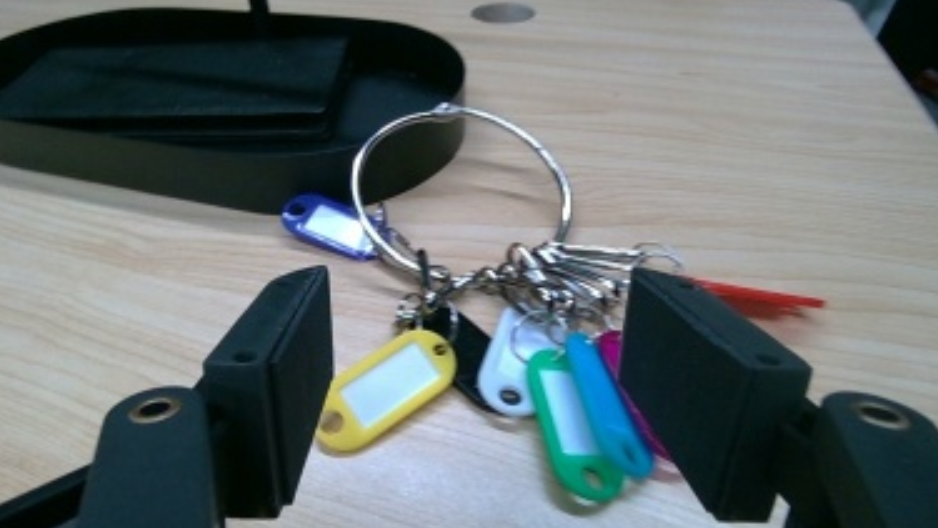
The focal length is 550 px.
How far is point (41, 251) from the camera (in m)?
0.229
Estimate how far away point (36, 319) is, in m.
0.200
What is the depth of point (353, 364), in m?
0.164
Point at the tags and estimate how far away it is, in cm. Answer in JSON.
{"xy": [393, 386], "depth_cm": 16.2}
